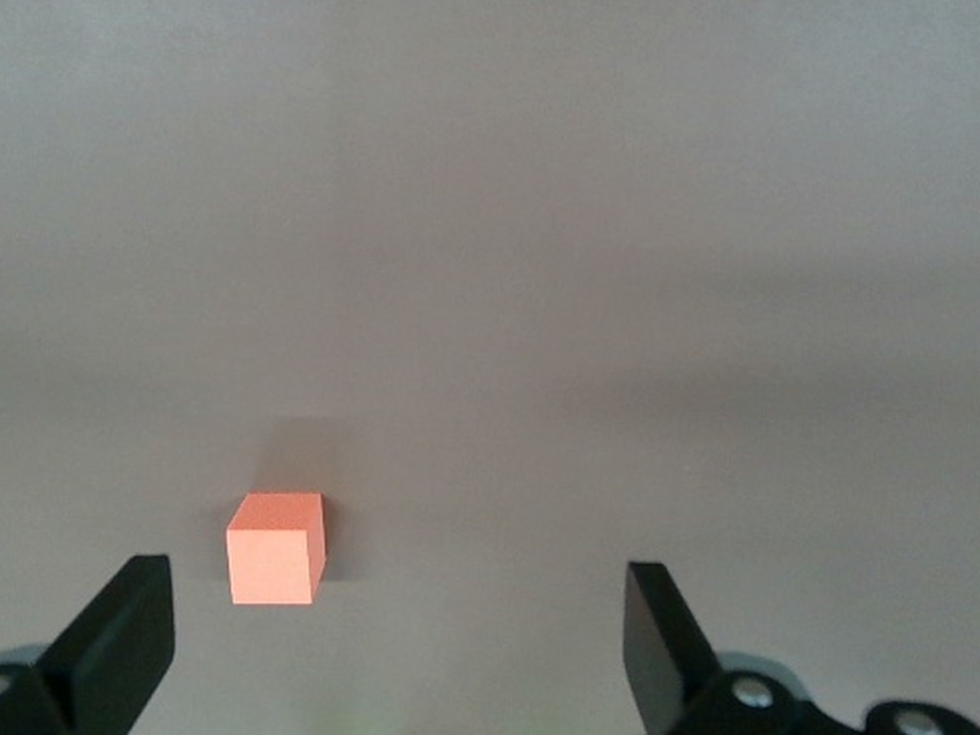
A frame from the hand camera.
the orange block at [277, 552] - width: 7.2 cm.
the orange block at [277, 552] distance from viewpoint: 56.9 cm.
